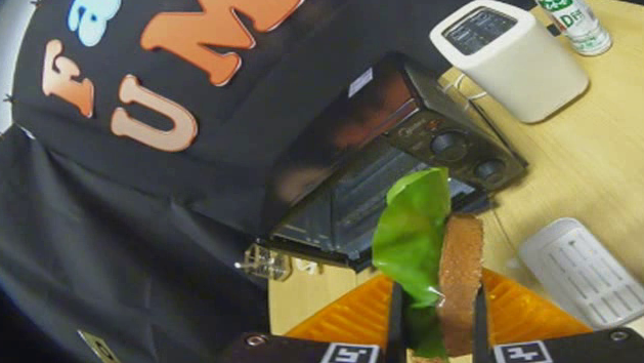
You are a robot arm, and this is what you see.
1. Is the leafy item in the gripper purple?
No, it's green.
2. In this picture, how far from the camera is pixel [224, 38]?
687 millimeters
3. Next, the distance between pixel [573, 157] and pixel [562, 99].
95 millimeters
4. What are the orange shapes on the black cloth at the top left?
Large cut-out letters
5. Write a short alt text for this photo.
Gripper holding food near a toaster oven
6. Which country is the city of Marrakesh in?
Marrakesh is in Morocco.
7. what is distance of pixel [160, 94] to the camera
816 millimeters
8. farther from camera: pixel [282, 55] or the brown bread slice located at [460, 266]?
Pixel [282, 55]
